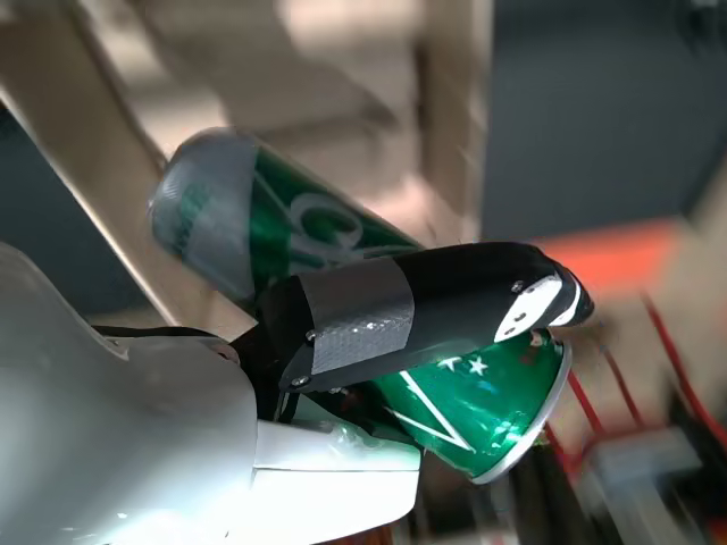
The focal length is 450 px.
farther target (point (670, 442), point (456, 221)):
point (670, 442)
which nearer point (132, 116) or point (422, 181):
point (132, 116)
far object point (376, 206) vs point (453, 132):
point (376, 206)
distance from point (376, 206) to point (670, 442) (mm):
1509
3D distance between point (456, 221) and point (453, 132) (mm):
59
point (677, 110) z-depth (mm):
326
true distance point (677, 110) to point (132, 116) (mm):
377
